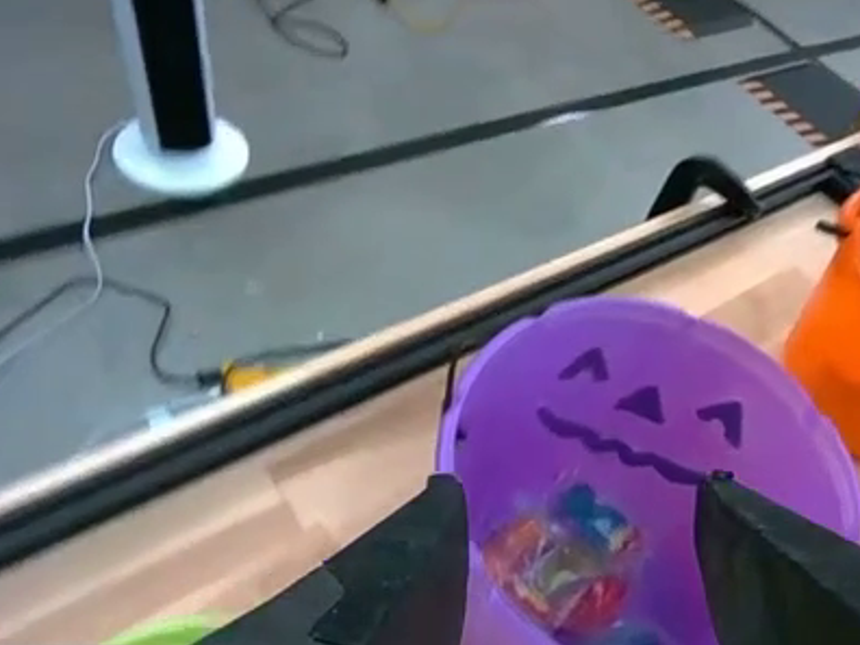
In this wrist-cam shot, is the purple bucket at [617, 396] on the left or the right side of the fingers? Right
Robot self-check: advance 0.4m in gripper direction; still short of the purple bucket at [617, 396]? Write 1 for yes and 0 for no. 0
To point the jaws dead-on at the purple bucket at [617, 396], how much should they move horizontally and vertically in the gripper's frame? 0.040m to the right, 0.078m down
